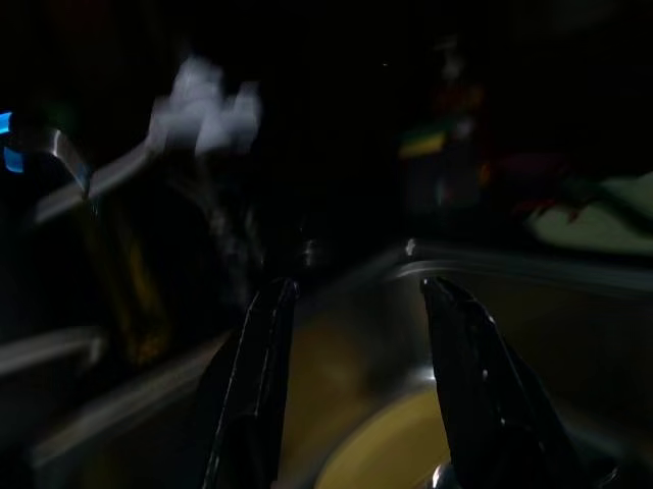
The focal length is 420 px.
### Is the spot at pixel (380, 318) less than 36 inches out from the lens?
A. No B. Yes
B. Yes

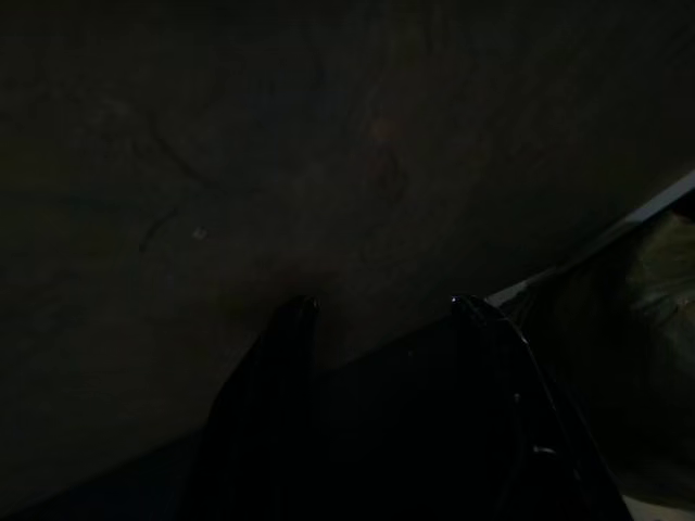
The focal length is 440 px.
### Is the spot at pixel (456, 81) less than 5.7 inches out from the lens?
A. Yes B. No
B. No

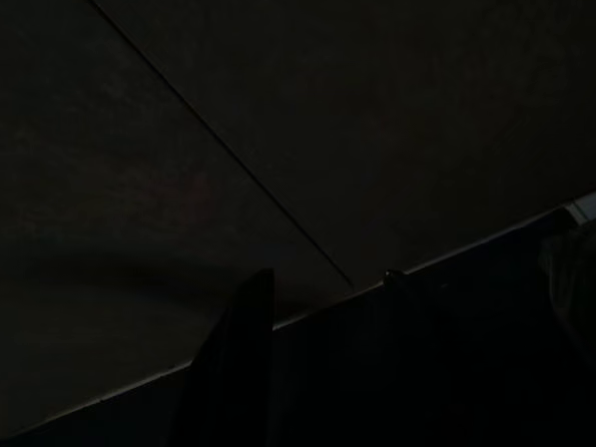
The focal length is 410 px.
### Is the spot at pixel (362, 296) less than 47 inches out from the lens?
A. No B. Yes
B. Yes

